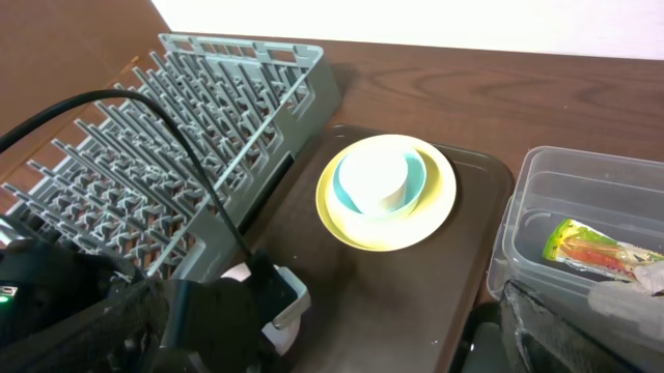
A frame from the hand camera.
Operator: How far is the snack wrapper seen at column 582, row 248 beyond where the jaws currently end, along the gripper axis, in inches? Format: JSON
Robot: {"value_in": 8.2}
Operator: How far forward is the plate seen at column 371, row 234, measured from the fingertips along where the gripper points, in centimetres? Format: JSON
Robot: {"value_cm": 29.0}
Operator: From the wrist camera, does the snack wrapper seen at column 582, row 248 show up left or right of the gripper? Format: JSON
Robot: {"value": "right"}
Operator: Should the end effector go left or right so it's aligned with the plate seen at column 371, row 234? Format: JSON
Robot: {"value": "right"}
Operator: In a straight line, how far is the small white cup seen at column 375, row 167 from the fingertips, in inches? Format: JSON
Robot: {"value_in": 11.6}
